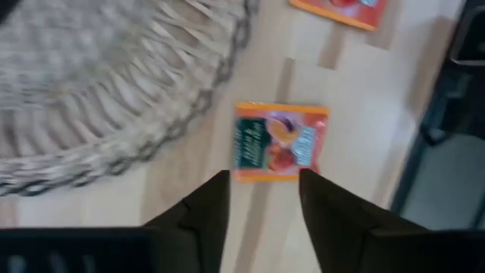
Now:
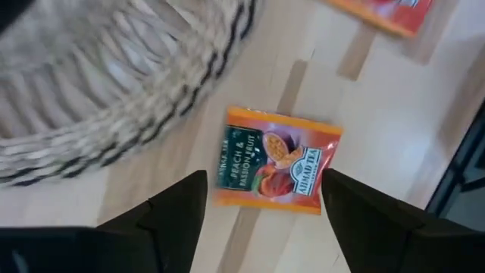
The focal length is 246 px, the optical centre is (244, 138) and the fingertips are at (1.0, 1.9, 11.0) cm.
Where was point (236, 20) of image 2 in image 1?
[236, 33]
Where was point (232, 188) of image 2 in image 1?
[247, 167]
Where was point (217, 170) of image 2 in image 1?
[233, 154]
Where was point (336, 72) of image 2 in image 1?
[317, 65]
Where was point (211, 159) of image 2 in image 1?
[227, 146]
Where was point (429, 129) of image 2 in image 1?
[397, 100]
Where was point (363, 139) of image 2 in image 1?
[346, 115]
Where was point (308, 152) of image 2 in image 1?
[304, 130]
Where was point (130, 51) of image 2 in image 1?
[154, 65]
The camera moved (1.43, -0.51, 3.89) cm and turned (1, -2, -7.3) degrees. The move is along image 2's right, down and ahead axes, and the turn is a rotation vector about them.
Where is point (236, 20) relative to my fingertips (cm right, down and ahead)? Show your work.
Match in image 1: (236, 33)
Lens distortion: small
Corrected for the turn = (236, 33) rotated by (-1, 2, 7.3) degrees = (258, 38)
Shift in x = 258 - 236 = 22 px
Pixels from centre = 258 - 244 = 14 px
Depth = (focal length × move right - pixels from centre × move ahead) / shift = (246 × 1.43 - 14 × 3.89) / 22 = (351.78 - 54.46) / 22 = 297.32 / 22 = 13.5 cm
Right of the camera = (x - centre x) × depth / focal length = (236 - 244) × 13.5 / 246 = -0.4 cm
Down from the camera = (y - centre y) × depth / focal length = (20 - 138) × 13.5 / 246 = -6.5 cm
From the fingertips = (right, down, depth) - fingertips = (-0.4, -6.5, 13.5) - (1.0, 1.9, 11.0) = (-1.4, -8.4, 2.5) cm
Between the fingers? no
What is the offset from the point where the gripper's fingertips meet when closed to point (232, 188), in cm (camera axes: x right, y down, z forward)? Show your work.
Match in image 1: (247, 167)
Lens distortion: small
Corrected for the turn = (247, 167) rotated by (-1, 2, 7.3) degrees = (252, 172)
Shift in x = 252 - 232 = 20 px
Pixels from centre = 252 - 244 = 8 px
Depth = (focal length × move right - pixels from centre × move ahead) / shift = (246 × 1.43 - 8 × 3.89) / 20 = (351.78 - 31.12) / 20 = 320.66 / 20 = 16.0 cm
Right of the camera = (x - centre x) × depth / focal length = (232 - 244) × 16.0 / 246 = -0.8 cm
Down from the camera = (y - centre y) × depth / focal length = (188 - 138) × 16.0 / 246 = 3.3 cm
From the fingertips = (right, down, depth) - fingertips = (-0.8, 3.3, 16.0) - (1.0, 1.9, 11.0) = (-1.8, 1.4, 5.0) cm
Between the fingers? no
